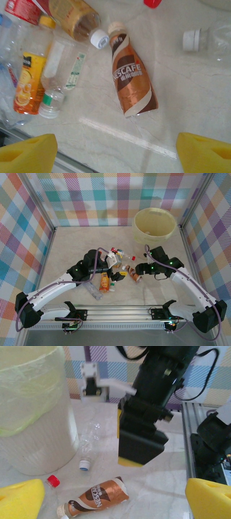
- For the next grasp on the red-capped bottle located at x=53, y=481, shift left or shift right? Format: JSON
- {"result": "left"}
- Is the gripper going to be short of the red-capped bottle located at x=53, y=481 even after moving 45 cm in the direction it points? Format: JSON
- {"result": false}
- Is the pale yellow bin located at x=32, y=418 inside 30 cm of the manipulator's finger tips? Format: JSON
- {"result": true}
